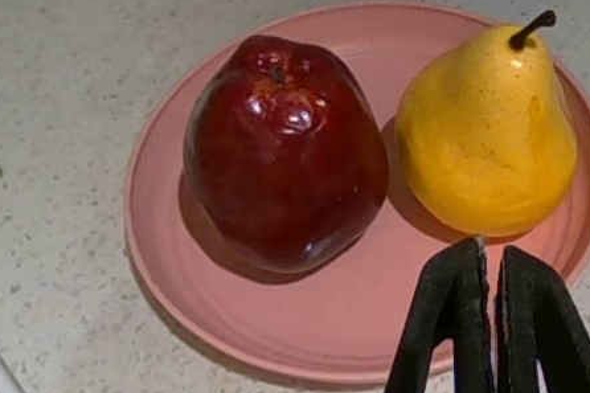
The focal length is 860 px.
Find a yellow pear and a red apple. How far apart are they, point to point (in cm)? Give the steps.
Yellow pear: pixel (484, 121), depth ~ 29.3 cm
Red apple: pixel (285, 160), depth ~ 28.1 cm
Offset in the image plane ~ 6.8 cm
Depth offset = 29.3 - 28.1 = 1.2 cm
Total distance = sqrt(offset in the image plane**2 + depth offset**2) = sqrt(6.8**2 + 1.2**2) = 6.9 cm
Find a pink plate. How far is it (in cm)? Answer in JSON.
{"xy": [308, 330], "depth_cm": 32.6}
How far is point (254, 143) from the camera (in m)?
0.279
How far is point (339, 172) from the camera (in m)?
0.291
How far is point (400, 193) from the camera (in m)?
0.352
